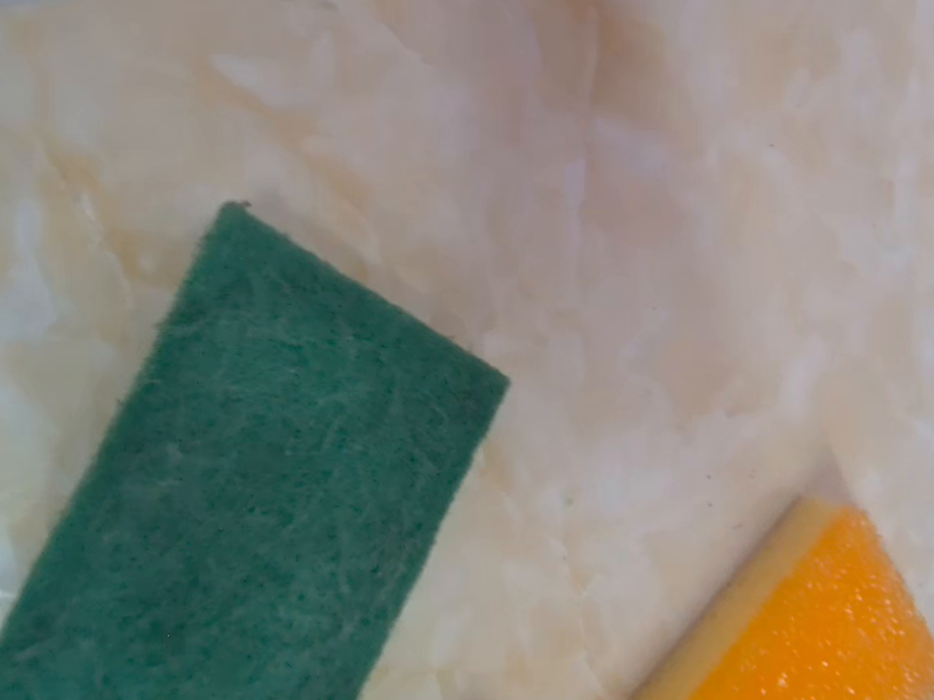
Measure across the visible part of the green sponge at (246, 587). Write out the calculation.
Actual size ≈ 6.9 cm
Opposite edges: (72, 498), (377, 655)
Size in the image = √((377 − 72)² + (655 − 498)²) = 343 px
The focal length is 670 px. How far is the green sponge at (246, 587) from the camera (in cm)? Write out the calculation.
Distance = focal length × actual size / size in the image = 670 × 6.9 / 343 = 13.5 cm
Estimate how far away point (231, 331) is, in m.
0.131
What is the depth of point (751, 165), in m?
0.198
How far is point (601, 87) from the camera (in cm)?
17.9
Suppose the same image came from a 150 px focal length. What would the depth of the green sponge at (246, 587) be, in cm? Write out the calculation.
Distance = focal length × actual size / size in the image = 150 × 6.9 / 343 = 3.0 cm
